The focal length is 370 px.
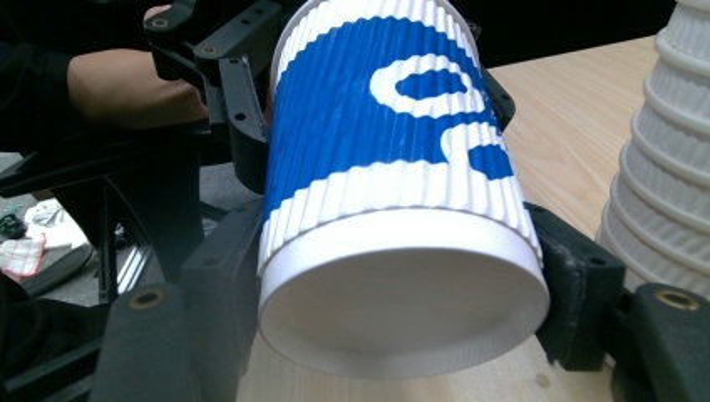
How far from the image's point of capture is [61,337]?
0.274 meters

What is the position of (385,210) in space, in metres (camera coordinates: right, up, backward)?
(0.005, -0.001, -0.053)

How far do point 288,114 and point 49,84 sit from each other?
0.416 meters

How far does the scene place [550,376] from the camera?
16.8cm

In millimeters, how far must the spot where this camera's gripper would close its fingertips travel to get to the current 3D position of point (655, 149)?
93

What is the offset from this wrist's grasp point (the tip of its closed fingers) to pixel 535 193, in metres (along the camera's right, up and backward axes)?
(0.127, 0.012, -0.161)

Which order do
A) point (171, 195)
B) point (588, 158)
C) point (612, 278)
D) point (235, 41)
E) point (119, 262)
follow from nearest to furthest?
point (612, 278)
point (235, 41)
point (588, 158)
point (171, 195)
point (119, 262)

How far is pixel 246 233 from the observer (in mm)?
70

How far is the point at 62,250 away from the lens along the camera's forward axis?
1.276m

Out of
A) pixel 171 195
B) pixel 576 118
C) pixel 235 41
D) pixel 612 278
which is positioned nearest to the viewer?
pixel 612 278

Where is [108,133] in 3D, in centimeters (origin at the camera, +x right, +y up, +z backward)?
(-26.6, 7.3, -39.0)

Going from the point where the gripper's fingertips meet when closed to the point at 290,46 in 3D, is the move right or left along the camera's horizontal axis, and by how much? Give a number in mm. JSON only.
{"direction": "left", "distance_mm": 25}

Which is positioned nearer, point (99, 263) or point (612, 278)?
point (612, 278)

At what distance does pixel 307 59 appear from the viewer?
0.264 feet

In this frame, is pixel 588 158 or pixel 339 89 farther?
pixel 588 158

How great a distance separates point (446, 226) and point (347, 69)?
0.039 metres

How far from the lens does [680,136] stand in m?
0.109

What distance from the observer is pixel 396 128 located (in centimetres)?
6.1

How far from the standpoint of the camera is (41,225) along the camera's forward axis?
1.439 metres

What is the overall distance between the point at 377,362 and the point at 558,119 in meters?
0.350

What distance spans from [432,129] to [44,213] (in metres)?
1.948

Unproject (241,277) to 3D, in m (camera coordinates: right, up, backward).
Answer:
(-0.019, -0.013, -0.063)

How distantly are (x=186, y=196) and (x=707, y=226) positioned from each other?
0.441 meters

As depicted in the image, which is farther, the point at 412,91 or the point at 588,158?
the point at 588,158

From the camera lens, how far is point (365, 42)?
0.075 meters

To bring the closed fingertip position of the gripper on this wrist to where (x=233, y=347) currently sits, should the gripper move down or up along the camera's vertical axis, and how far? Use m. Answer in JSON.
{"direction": "down", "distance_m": 0.018}

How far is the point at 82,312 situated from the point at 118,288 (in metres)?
0.981
